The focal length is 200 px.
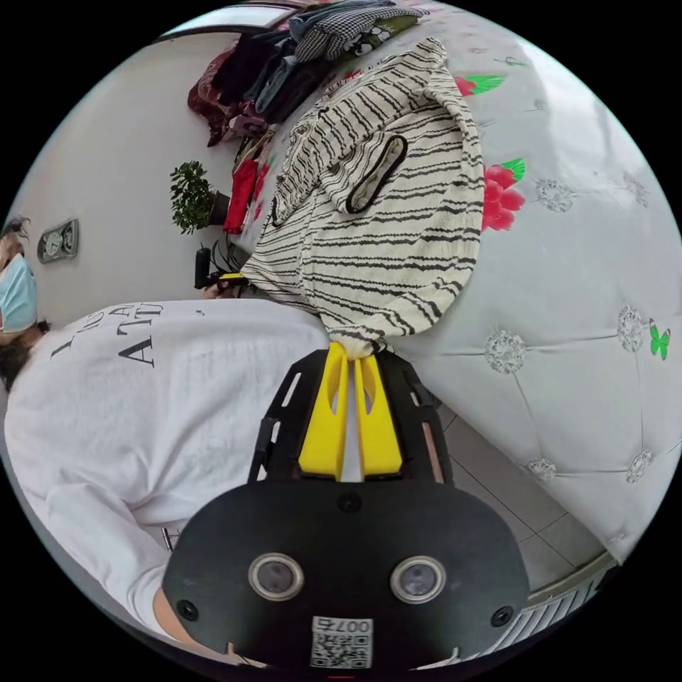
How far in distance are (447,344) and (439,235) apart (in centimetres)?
10.7

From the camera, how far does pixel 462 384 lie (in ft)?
0.533

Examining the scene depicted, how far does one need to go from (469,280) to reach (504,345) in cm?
6.4

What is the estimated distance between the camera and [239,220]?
0.843 metres

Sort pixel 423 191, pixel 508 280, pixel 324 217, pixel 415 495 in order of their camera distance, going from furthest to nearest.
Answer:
pixel 324 217 → pixel 423 191 → pixel 508 280 → pixel 415 495

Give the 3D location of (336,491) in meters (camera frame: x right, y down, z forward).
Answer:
(-0.002, 0.040, 0.046)

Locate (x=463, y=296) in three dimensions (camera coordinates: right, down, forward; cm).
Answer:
(10.9, -4.5, 15.6)

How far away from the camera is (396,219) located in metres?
0.203

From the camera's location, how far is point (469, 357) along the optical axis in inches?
6.14

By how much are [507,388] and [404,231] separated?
18.9 centimetres

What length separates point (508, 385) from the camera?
0.422ft

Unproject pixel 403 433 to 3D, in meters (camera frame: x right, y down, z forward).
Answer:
(0.022, 0.032, 0.066)

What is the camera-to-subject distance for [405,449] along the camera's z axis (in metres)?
0.062

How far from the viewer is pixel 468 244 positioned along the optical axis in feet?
0.473

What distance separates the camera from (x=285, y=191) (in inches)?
17.28

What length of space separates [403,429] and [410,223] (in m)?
0.213

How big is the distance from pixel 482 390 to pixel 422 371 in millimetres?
64

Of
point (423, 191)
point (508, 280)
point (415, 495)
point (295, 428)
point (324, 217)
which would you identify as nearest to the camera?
point (415, 495)

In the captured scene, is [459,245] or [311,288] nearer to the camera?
[459,245]

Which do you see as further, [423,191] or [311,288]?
[311,288]

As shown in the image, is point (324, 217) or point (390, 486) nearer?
point (390, 486)

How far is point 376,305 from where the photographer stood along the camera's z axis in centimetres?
23.3

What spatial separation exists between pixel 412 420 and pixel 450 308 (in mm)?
137
